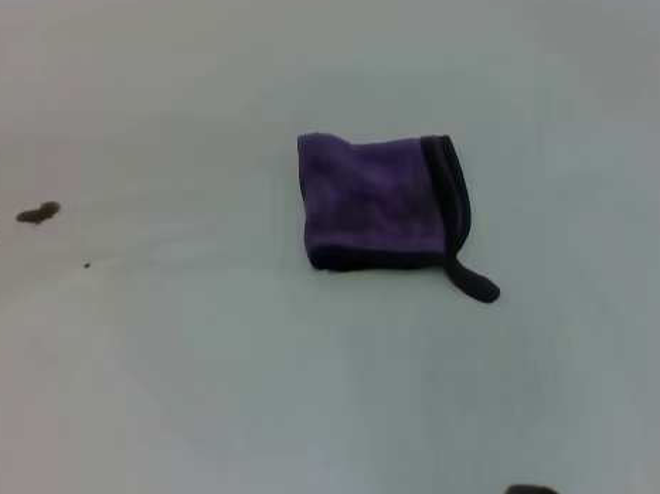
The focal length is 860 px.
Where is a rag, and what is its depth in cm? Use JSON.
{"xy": [378, 203], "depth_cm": 59.8}
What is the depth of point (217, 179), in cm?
62.6
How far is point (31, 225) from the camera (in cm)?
60.2
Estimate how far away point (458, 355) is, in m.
0.543
